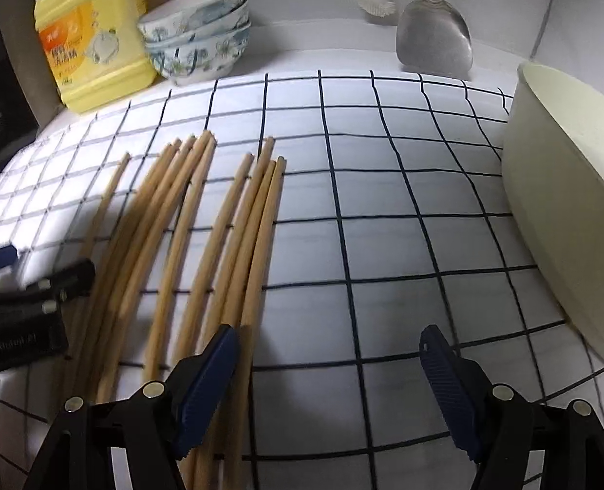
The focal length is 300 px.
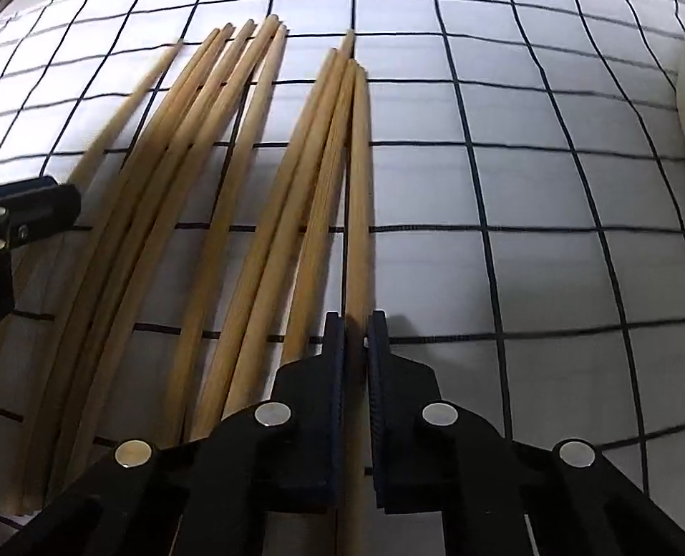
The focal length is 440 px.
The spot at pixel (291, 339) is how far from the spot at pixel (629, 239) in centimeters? 13
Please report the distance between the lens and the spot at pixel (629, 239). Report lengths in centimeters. 14
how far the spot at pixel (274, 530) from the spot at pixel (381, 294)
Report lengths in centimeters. 8
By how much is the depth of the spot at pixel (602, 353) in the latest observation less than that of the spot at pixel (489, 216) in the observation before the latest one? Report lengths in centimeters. 4
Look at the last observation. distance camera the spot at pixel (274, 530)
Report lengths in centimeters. 11
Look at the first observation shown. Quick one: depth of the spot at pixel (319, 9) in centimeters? 29
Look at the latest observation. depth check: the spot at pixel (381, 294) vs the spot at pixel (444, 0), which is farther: spot at pixel (444, 0)
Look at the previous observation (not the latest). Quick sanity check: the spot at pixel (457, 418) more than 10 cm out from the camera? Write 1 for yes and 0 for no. 0
